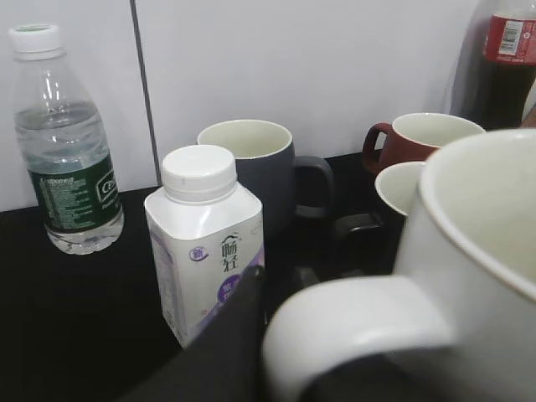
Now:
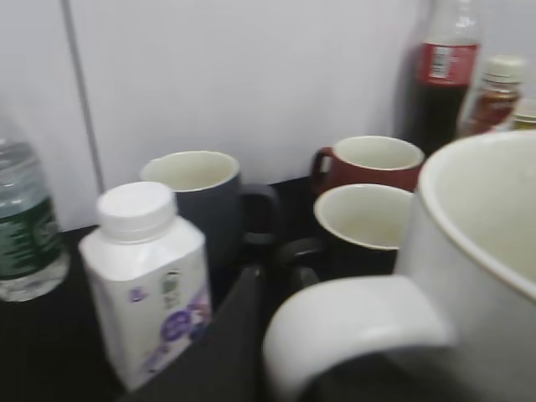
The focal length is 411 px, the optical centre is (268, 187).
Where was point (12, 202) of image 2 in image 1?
[73, 158]
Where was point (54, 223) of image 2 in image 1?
[113, 182]
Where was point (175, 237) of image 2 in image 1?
[235, 201]
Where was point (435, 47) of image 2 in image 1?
[506, 21]
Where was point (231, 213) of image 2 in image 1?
[284, 183]
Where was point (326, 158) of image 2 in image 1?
[382, 134]
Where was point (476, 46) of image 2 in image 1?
out of view
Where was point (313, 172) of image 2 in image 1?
[369, 149]
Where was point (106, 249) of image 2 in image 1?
[170, 208]
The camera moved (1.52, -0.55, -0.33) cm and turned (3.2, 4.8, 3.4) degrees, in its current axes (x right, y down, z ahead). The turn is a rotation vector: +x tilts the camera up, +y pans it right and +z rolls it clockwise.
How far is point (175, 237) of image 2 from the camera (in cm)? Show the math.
Match in image 1: (235, 201)
Lens distortion: small
Without the rotation = (235, 201) rotated by (-3.2, -4.8, -3.4) degrees = (201, 227)
Shift in x = 201 - 175 = 26 px
Pixels from centre = 201 - 268 = -67 px
Depth = (focal length * move right - pixels from centre * move ahead) / shift = (411 * 1.52 - (-67) * (-0.33)) / 26 = (624.72 - 22.11) / 26 = 602.61 / 26 = 23.2 cm
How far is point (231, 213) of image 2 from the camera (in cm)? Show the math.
Match in image 1: (284, 183)
Lens distortion: small
Without the rotation = (284, 183) rotated by (-3.2, -4.8, -3.4) degrees = (250, 206)
Shift in x = 250 - 231 = 19 px
Pixels from centre = 250 - 268 = -18 px
Depth = (focal length * move right - pixels from centre * move ahead) / shift = (411 * 1.52 - (-18) * (-0.33)) / 19 = (624.72 - 5.94) / 19 = 618.78 / 19 = 32.6 cm
